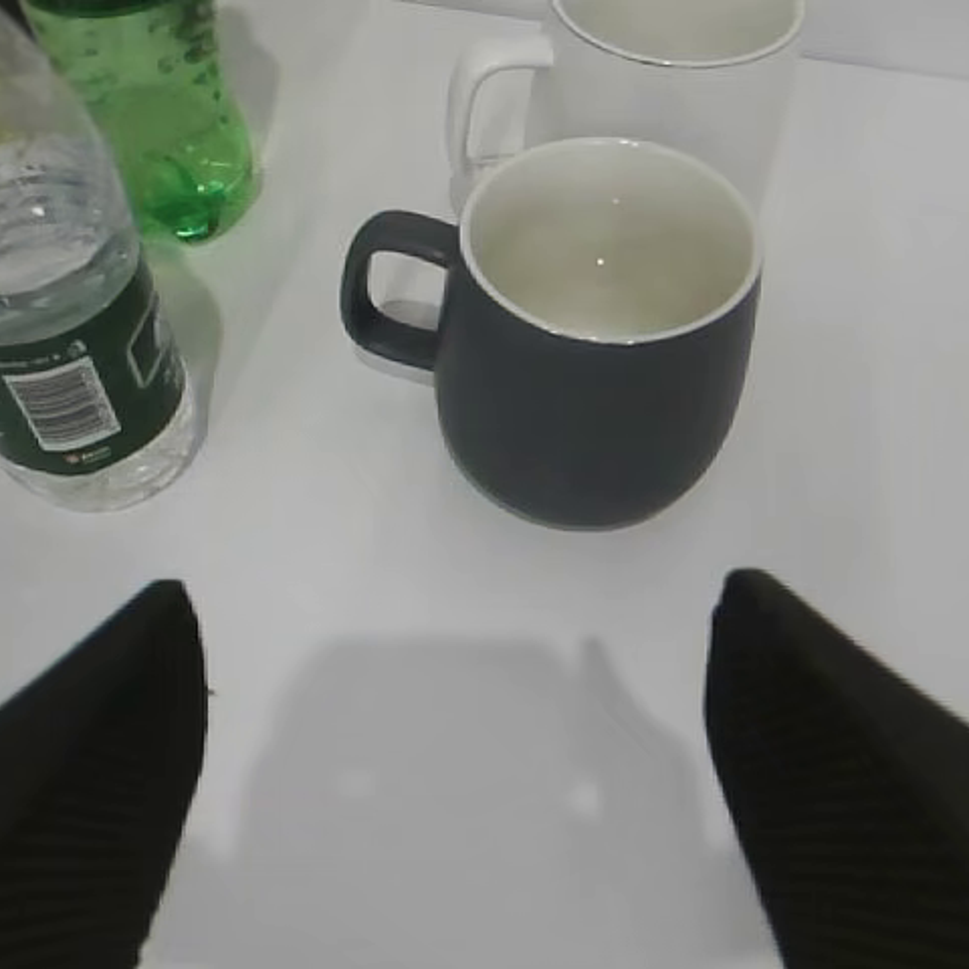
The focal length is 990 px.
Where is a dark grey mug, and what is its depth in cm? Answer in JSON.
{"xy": [584, 354], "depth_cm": 22.4}
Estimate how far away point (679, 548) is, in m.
0.282
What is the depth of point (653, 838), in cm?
23.8
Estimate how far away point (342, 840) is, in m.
0.237
